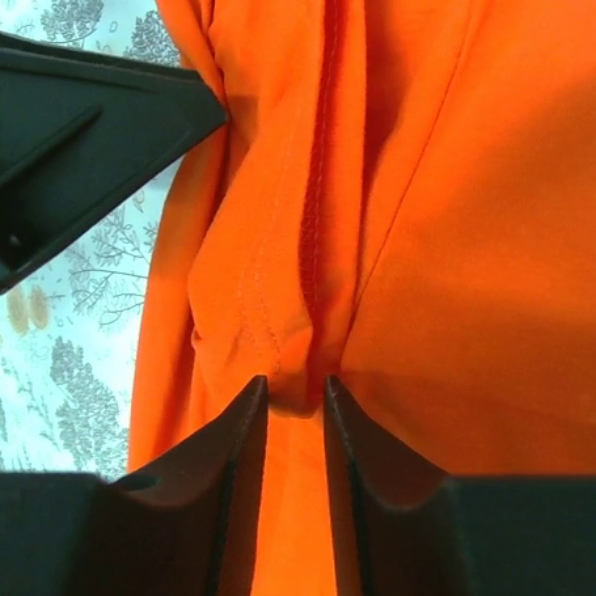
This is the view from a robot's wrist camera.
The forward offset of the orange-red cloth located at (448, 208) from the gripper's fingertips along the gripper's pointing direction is 1.1 inches.
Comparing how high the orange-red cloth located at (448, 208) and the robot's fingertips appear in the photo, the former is higher.
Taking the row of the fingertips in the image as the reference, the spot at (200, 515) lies below it.
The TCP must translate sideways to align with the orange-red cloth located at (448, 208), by 1.6 inches to the right.
